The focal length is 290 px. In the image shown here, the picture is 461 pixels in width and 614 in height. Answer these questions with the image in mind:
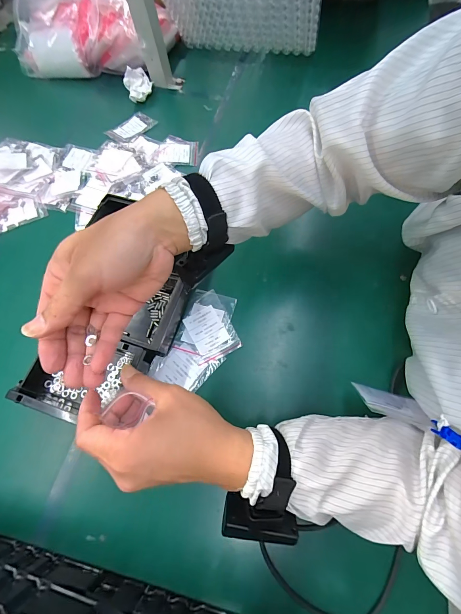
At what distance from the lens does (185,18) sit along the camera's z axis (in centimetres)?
58.5

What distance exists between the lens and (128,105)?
0.62 metres

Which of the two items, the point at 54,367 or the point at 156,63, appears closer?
the point at 54,367

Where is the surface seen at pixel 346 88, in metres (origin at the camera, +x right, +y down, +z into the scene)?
(0.106, -0.200, 0.239)

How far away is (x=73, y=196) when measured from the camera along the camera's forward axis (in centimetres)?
53.4

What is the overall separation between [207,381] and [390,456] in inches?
8.98

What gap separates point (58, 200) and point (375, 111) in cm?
54.8

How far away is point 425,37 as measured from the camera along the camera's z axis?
0.22m

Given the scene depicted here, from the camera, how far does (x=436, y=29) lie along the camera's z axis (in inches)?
8.39

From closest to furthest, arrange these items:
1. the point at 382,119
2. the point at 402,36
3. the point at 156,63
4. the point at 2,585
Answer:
1. the point at 382,119
2. the point at 2,585
3. the point at 156,63
4. the point at 402,36

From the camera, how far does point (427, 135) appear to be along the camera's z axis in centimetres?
21.6

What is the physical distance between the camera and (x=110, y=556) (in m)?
0.36

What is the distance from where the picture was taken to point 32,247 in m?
0.51

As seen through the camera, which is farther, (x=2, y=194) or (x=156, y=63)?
(x=156, y=63)

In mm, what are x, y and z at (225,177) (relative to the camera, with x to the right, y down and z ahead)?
(-5, -127, 267)

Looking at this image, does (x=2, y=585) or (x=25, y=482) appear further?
(x=25, y=482)

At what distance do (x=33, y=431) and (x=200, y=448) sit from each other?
0.30 metres

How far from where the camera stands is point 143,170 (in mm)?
538

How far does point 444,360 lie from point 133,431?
280mm

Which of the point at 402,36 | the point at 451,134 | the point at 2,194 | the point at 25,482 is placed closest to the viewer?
the point at 451,134

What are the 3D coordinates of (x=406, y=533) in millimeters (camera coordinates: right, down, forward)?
(148, 188, 257)

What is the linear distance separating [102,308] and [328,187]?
0.27 meters

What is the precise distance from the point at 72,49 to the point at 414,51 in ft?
2.50
